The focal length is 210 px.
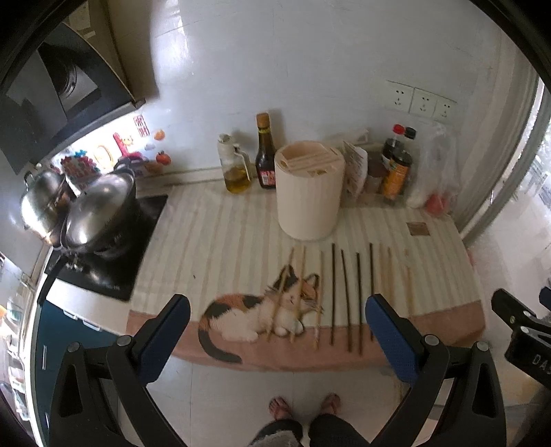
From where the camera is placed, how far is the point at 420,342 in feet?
0.222

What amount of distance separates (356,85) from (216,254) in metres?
0.498

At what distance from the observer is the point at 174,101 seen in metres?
0.406

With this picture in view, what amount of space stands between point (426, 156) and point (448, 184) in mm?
145

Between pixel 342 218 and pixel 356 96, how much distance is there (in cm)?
30.0

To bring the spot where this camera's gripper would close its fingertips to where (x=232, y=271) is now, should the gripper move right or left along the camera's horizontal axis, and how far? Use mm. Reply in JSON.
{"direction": "left", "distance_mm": 90}

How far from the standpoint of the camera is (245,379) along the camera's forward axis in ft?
2.782

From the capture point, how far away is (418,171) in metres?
0.395

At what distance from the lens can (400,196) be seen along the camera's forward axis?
18.60 inches

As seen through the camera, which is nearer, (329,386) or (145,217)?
(145,217)

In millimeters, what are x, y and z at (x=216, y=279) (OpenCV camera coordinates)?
(-122, 91, 403)

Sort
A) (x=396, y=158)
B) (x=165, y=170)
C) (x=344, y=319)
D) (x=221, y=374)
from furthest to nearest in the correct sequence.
1. (x=221, y=374)
2. (x=165, y=170)
3. (x=396, y=158)
4. (x=344, y=319)

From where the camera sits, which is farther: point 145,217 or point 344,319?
point 145,217

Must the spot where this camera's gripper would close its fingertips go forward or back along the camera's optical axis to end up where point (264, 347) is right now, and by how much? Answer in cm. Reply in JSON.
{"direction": "forward", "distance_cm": 19.3}

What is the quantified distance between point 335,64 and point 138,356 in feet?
1.731

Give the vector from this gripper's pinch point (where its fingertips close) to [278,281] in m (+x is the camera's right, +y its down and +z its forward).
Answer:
(0.001, 0.056, 0.263)

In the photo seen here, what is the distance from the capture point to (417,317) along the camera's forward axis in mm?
324

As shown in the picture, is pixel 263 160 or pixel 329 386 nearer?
pixel 263 160

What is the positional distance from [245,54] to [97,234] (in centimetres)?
53.4

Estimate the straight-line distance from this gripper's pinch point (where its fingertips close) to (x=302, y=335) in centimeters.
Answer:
25.0

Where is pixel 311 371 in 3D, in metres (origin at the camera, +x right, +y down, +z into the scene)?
(0.056, 0.232, 0.296)

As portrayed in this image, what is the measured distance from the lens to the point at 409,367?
0.209ft

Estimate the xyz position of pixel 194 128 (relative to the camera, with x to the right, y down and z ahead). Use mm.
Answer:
(-221, -279, 479)

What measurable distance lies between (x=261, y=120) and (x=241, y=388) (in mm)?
1096

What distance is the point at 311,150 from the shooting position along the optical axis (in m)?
0.404

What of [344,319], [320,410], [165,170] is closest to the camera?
[344,319]

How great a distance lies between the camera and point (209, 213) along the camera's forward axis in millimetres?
506
